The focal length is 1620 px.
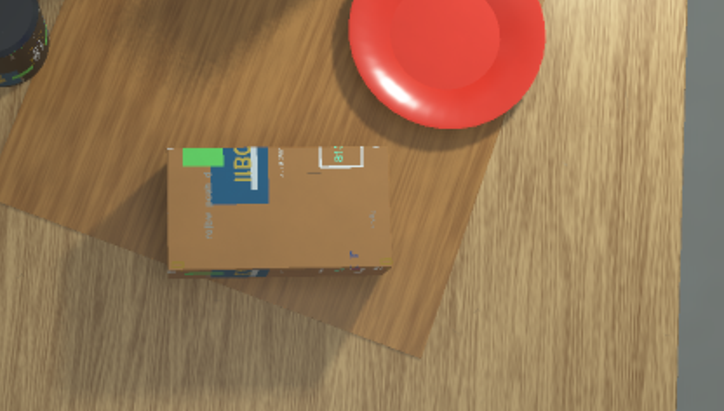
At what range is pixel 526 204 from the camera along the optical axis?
1344mm

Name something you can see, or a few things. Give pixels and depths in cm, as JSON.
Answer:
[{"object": "plate", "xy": [446, 32], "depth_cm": 135.1}]

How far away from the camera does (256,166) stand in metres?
1.25

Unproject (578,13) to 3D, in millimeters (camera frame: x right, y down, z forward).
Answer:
(184, -163, 1372)

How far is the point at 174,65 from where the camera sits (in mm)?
1327

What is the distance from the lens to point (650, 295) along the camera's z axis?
4.412 ft

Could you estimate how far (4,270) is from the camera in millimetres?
1290

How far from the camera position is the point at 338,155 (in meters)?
1.26

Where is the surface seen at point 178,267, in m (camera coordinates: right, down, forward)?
(-0.141, 0.047, 1.237)

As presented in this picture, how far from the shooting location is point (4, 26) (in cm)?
120.5

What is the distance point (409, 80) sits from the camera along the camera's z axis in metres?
1.34
